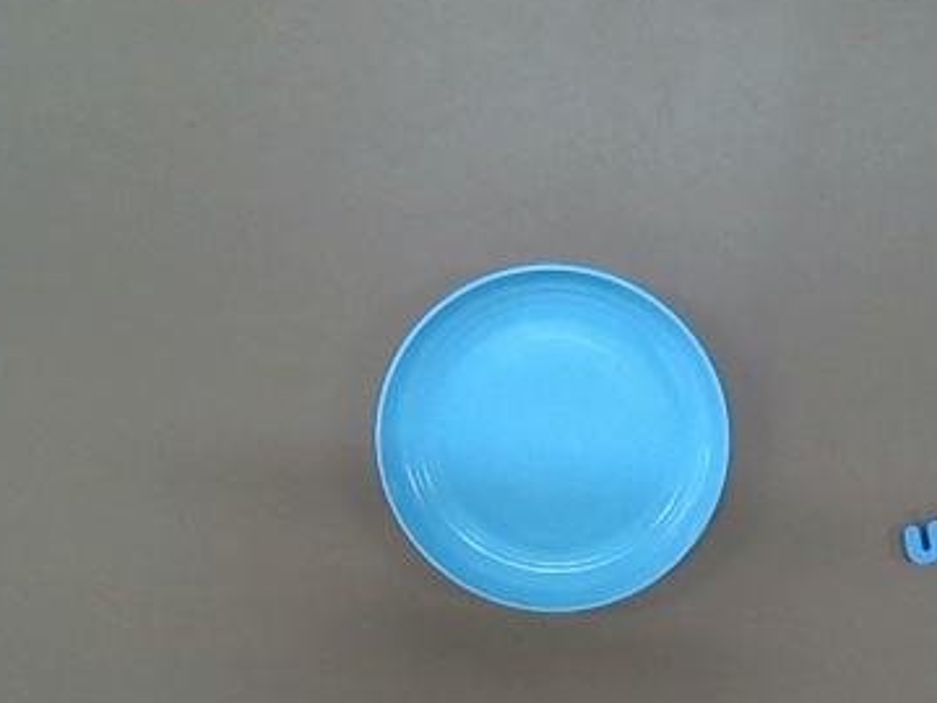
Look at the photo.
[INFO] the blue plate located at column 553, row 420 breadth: 19.6 cm
